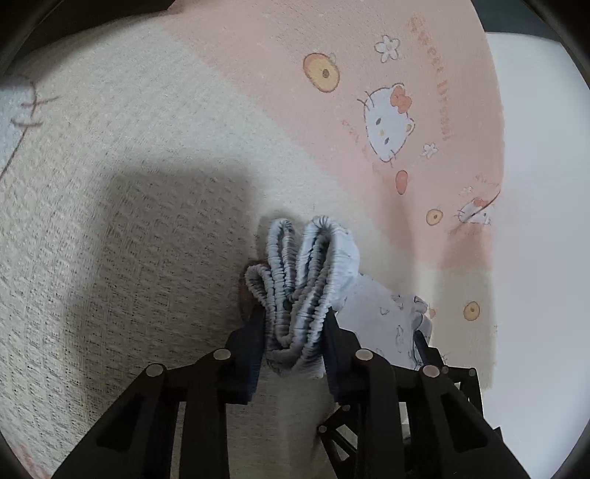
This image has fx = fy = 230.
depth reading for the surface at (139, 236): 83 millimeters
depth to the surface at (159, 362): 78 millimeters
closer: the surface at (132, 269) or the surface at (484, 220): the surface at (132, 269)
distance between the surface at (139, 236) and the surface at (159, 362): 56 millimeters
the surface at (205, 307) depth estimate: 103 millimeters
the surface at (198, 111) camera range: 118 millimeters
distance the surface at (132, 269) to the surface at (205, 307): 41 millimeters
